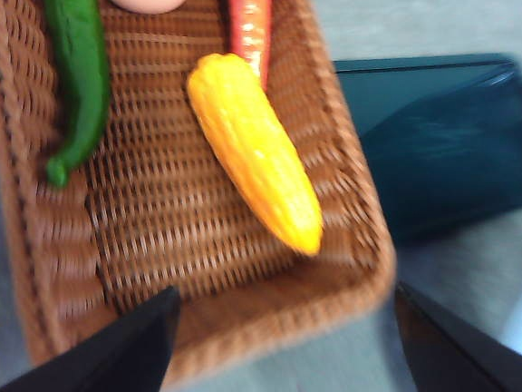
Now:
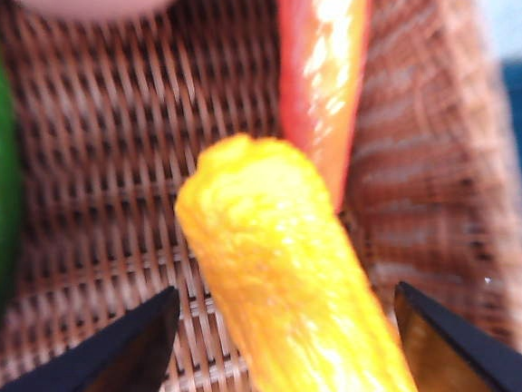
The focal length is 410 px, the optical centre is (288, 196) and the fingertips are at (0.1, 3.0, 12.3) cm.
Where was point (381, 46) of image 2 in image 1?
[276, 31]
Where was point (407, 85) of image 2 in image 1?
[288, 45]
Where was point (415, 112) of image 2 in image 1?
[292, 56]
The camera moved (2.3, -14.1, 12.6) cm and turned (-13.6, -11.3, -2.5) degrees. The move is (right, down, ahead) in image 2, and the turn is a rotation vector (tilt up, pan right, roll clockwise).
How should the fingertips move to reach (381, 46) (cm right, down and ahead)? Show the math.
In image 1: (276, 31)
Lens distortion: small
With the camera's turn undone = (276, 31) rotated by (13.6, 11.3, 2.5) degrees = (373, -100)
Shift in y = -100 - 46 = -146 px
Pixels from centre = -100 - 196 = -296 px
Depth = (focal length × move down - pixels from centre × move ahead) / shift = (410 × (-14.1) - (-296) × 12.6) / (-146) = (-5781 - (-3729.6)) / (-146) = -2051.4 / (-146) = 14.1 cm
Right of the camera = (x - centre x) × depth / focal length = (381 - 288) × 14.1 / 410 = 3.2 cm
Down from the camera = (y - centre y) × depth / focal length = (46 - 196) × 14.1 / 410 = -5.2 cm
Offset = (right, down, depth) - fingertips = (3.2, -5.2, 14.1) - (0.1, 3.0, 12.3) = (3.1, -8.2, 1.8) cm
Between the fingers? no
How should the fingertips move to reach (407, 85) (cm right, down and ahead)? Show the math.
In image 1: (288, 45)
Lens distortion: small
With the camera's turn undone = (288, 45) rotated by (13.6, 11.3, 2.5) degrees = (386, -82)
Shift in y = -82 - 85 = -167 px
Pixels from centre = -82 - 196 = -278 px
Depth = (focal length × move down - pixels from centre × move ahead) / shift = (410 × (-14.1) - (-278) × 12.6) / (-167) = (-5781 - (-3502.8)) / (-167) = -2278.2 / (-167) = 13.6 cm
Right of the camera = (x - centre x) × depth / focal length = (407 - 288) × 13.6 / 410 = 3.9 cm
Down from the camera = (y - centre y) × depth / focal length = (85 - 196) × 13.6 / 410 = -3.7 cm
Offset = (right, down, depth) - fingertips = (3.9, -3.7, 13.6) - (0.1, 3.0, 12.3) = (3.8, -6.7, 1.3) cm
Between the fingers? no
